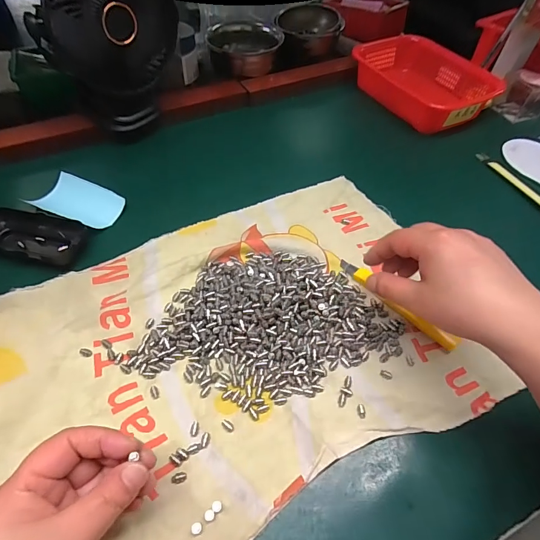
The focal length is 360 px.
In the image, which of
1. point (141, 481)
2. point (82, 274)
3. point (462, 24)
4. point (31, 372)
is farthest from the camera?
point (462, 24)

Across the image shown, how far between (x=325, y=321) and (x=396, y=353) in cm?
6.9

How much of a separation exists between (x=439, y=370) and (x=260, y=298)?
0.172 m

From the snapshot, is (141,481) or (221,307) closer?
(141,481)

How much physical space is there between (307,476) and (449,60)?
67.5cm

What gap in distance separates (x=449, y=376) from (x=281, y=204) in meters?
0.257

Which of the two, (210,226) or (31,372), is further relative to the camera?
(210,226)

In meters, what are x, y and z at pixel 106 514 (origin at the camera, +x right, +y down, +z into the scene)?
(-0.087, 0.130, 0.194)

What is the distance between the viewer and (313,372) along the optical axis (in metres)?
0.312

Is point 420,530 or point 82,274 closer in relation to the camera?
point 420,530

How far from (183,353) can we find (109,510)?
136mm

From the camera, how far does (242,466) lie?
0.269 metres

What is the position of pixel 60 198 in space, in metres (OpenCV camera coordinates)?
(-0.246, -0.084, 0.427)

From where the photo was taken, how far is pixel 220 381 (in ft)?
1.007

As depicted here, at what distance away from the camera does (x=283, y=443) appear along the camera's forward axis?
0.280 meters

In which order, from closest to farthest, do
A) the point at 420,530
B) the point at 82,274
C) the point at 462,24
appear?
the point at 420,530 < the point at 82,274 < the point at 462,24

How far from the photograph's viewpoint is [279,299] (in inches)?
13.27

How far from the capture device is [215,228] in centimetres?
42.0

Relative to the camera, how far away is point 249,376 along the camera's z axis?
0.309 metres

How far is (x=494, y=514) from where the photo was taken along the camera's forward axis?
26.0 cm

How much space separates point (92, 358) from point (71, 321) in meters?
0.043

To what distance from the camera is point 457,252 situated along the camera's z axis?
0.247 meters

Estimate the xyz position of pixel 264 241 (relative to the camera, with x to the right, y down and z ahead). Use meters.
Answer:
(-0.006, -0.031, 0.396)
